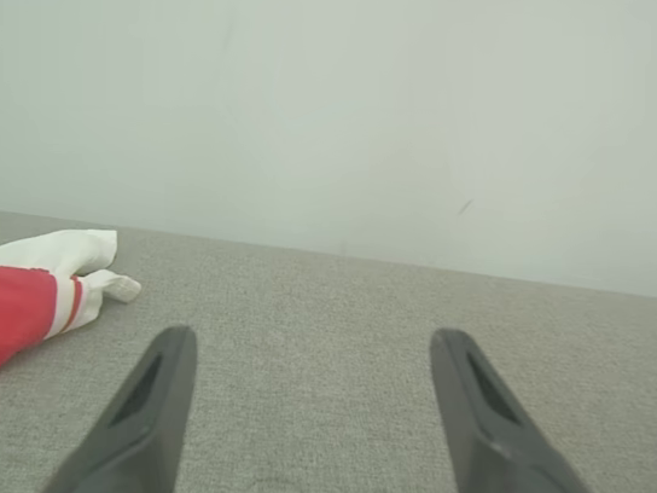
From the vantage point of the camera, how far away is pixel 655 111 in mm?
636

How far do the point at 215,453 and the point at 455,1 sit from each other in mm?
490

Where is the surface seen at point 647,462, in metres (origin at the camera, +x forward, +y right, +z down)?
(0.280, 0.157, 0.106)

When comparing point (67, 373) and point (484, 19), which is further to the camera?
point (484, 19)

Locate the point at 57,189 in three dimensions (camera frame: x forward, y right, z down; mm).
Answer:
(594, -277, -59)

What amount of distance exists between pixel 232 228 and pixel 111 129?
6.08 inches

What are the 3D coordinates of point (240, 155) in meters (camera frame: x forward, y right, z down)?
(0.604, -0.088, -0.091)

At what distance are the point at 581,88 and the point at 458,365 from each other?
59.7 centimetres

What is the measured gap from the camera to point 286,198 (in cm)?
62.7

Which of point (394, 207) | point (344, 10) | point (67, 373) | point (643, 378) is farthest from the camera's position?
point (394, 207)

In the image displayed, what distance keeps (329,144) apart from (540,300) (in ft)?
0.892

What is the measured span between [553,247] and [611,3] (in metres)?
0.247

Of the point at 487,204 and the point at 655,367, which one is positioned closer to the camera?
the point at 655,367

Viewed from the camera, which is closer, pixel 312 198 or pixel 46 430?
pixel 46 430

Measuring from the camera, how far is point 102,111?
573mm

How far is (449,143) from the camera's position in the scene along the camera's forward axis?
24.57 inches

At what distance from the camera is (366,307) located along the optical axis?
0.372 m

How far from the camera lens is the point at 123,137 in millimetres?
583

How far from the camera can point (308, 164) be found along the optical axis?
616mm

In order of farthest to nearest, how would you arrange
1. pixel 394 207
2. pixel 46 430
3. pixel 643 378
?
pixel 394 207 > pixel 643 378 > pixel 46 430

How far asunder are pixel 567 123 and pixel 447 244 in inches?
6.67

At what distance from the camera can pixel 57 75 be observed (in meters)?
0.557

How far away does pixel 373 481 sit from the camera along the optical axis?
0.765 feet
